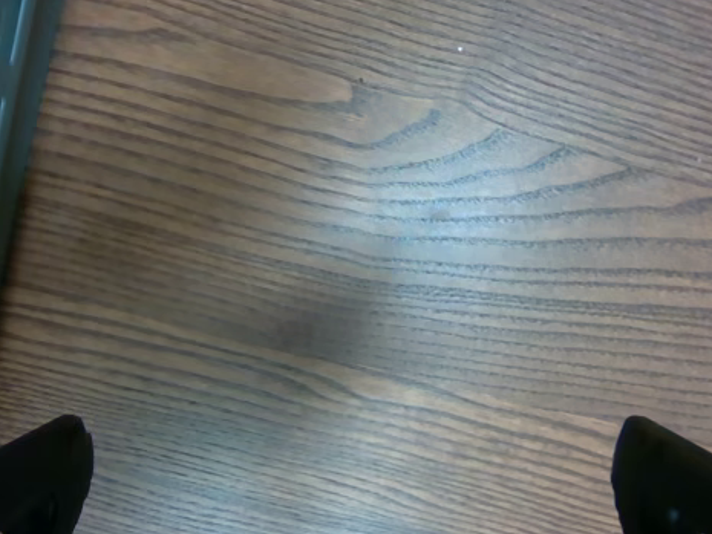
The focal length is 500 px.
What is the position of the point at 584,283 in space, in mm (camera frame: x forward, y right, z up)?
(234, 106, -8)

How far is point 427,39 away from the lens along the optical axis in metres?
0.215

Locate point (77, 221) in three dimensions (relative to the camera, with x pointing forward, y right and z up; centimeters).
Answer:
(21.1, -12.0, 2.0)

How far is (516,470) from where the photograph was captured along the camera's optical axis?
0.241 m

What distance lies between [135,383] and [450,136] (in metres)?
0.179

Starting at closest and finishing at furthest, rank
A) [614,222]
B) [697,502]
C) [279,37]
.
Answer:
[697,502], [279,37], [614,222]

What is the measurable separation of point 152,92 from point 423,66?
11.6cm

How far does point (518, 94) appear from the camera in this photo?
22.1 cm

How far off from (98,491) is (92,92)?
0.586 ft

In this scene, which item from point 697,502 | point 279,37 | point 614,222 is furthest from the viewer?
point 614,222

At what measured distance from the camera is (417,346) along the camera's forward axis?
23.0cm

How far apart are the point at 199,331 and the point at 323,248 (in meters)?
0.067

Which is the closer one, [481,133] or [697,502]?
[697,502]

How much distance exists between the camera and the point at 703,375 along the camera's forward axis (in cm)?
24.4

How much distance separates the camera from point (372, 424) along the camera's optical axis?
232 millimetres

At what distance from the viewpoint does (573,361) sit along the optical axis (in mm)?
237

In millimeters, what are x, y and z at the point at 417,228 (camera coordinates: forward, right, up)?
(224, 27, 17)

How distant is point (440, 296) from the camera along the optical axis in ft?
0.749

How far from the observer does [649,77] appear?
225 millimetres

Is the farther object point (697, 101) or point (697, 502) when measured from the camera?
point (697, 101)

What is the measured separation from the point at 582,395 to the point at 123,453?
0.217m

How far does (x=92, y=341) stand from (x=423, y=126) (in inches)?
6.87
